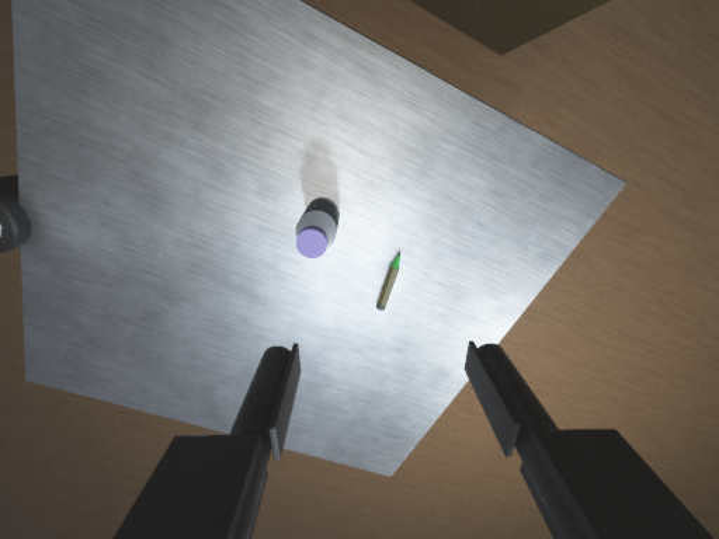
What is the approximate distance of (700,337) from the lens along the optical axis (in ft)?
4.914

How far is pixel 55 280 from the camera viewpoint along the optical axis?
1.402ft

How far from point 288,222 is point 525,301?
1.212ft

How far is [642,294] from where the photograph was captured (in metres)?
1.385

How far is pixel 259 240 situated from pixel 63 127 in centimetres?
24.8

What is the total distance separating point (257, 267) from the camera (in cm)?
42.3

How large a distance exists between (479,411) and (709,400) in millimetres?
1309

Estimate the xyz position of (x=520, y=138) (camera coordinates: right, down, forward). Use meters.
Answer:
(0.192, -0.157, 0.354)

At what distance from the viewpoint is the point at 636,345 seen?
4.974 ft

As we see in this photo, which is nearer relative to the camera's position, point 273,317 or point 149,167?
point 149,167

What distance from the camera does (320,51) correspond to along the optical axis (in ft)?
1.036

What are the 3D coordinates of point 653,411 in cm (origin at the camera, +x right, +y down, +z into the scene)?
(171.2, 83.0, 172.6)

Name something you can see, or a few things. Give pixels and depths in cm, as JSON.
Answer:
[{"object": "bottle", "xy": [316, 228], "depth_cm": 28.8}, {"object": "marker", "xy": [388, 284], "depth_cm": 42.1}]

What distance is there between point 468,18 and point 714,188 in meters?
1.210

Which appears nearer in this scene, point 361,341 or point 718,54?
point 361,341

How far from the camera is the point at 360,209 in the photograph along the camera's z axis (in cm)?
38.9

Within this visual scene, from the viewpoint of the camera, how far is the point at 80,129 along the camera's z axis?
34.5 centimetres

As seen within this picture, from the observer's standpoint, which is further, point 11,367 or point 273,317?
point 11,367
